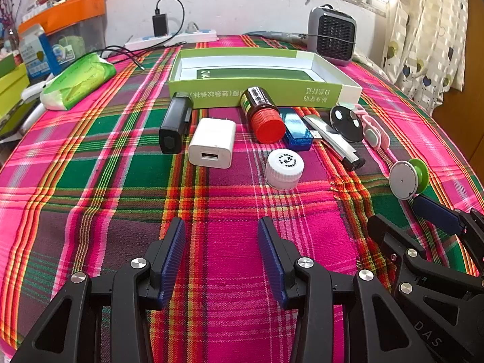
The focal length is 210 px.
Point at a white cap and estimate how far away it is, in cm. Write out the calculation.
Pixel: (284, 164)
Opposite edges: (266, 166), (302, 172)
Size in pixels = √((302 - 266)² + (172 - 166)²) = 36 px
True size ≈ 2.5 cm
Distance = focal length × true size / size in pixels = 210 × 2.5 / 36 = 14.6 cm
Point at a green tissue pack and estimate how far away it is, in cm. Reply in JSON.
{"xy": [88, 72], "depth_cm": 27.4}
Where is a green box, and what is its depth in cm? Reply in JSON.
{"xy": [250, 65], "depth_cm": 32.0}
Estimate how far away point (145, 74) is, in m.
0.314
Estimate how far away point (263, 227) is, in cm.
10.6
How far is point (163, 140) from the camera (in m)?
0.162
